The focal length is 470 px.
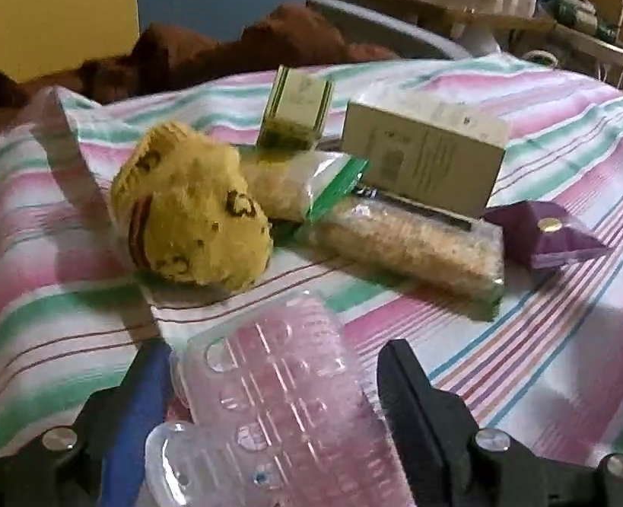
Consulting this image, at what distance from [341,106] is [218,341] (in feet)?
0.940

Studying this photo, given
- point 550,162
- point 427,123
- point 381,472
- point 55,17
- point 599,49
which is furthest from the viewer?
point 599,49

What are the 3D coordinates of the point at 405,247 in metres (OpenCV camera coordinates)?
(0.043, -0.003, 0.211)

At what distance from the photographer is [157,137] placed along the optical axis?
0.632ft

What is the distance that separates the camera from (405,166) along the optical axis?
0.883ft

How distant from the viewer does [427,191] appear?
27.2 cm

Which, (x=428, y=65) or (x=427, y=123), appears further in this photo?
(x=428, y=65)

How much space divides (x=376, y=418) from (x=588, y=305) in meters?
0.163

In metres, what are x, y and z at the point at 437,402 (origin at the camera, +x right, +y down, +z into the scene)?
(0.026, 0.030, 0.090)

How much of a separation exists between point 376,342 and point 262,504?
9.4cm

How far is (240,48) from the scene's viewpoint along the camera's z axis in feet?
1.555

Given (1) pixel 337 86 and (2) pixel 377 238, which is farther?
(1) pixel 337 86

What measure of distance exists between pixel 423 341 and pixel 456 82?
1.120 feet

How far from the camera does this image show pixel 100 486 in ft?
0.212

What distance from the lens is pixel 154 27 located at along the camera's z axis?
2.115 feet

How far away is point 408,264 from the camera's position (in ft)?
0.690

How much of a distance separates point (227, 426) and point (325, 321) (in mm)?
39

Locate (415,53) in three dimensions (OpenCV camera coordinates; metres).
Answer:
(0.176, -0.323, 0.705)

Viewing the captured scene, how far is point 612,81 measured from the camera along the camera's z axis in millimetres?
1703

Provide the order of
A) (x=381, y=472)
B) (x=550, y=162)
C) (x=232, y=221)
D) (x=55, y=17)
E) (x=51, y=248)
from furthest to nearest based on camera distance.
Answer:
(x=55, y=17) > (x=550, y=162) > (x=51, y=248) > (x=232, y=221) > (x=381, y=472)

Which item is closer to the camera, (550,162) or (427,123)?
(427,123)

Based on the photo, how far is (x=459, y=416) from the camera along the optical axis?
8.5cm

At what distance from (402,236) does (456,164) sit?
72 mm
